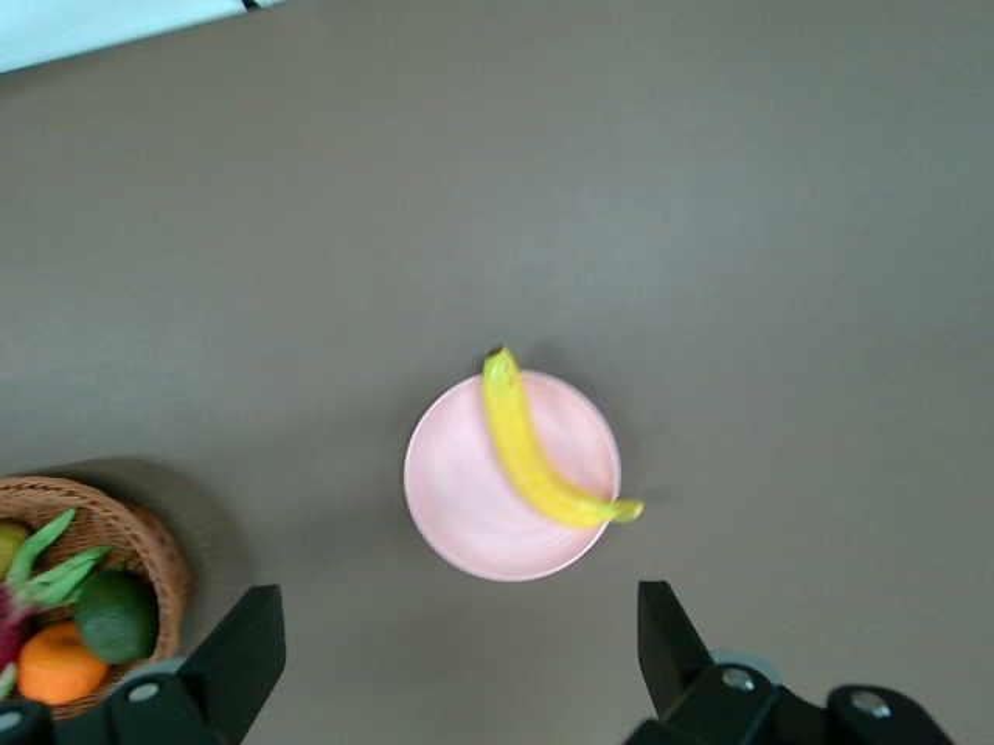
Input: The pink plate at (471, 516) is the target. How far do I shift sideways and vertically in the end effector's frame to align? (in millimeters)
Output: left 14, down 124
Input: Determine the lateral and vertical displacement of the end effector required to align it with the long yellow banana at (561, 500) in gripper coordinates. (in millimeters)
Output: right 70, down 100
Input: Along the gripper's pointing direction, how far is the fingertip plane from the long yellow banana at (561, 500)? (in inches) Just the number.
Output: 14.9
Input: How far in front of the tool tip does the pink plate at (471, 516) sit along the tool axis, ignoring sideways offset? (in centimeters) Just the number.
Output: 40.6
